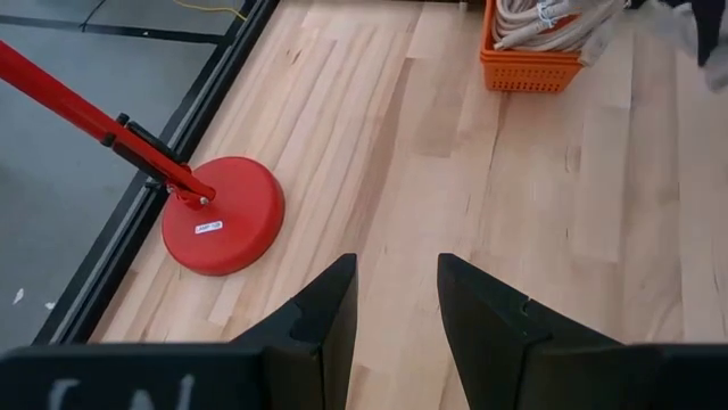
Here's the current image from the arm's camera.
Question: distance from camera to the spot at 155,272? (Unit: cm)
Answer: 43.6 centimeters from the camera.

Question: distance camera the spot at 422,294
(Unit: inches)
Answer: I'd estimate 14.6 inches.

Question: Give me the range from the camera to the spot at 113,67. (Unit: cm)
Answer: The depth is 210.9 centimeters.

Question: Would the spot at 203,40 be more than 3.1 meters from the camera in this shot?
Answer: nope

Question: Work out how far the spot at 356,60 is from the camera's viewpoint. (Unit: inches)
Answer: Its depth is about 20.8 inches.

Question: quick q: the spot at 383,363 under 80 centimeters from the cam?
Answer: yep

